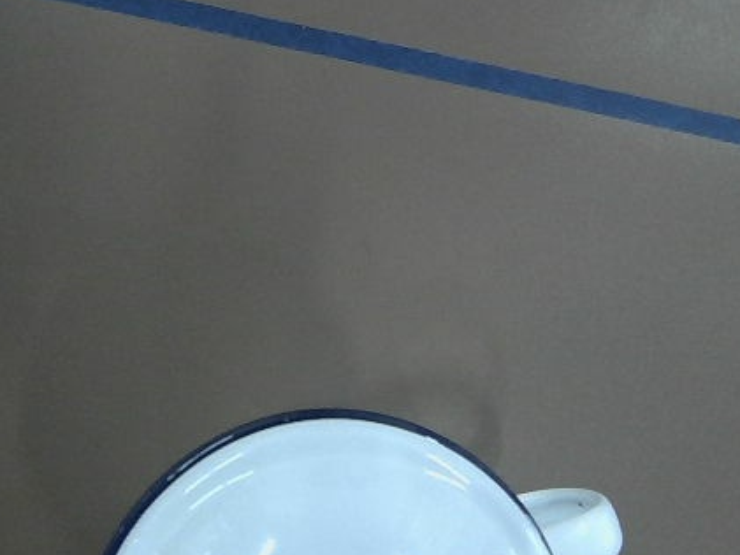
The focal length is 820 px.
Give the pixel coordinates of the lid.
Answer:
[338, 547]

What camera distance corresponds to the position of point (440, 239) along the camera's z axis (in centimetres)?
29.8

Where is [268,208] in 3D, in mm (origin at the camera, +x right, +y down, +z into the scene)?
(-37, -25, 294)

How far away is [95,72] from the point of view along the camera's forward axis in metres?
0.294

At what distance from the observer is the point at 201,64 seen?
29.7 cm

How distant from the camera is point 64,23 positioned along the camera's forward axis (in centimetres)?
29.4

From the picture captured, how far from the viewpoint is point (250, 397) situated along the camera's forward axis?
0.287 metres

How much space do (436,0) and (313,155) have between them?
0.248 feet

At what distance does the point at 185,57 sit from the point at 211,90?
1.6 cm

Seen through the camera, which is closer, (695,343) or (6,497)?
(6,497)

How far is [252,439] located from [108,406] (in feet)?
0.360

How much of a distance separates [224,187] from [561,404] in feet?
0.474

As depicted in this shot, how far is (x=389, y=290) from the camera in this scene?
29.5 centimetres

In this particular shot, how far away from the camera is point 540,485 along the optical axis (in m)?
0.292

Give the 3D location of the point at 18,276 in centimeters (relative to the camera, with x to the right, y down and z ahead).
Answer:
(-12.4, 0.0, 28.4)

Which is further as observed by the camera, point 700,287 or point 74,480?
point 700,287

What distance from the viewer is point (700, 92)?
0.313 m
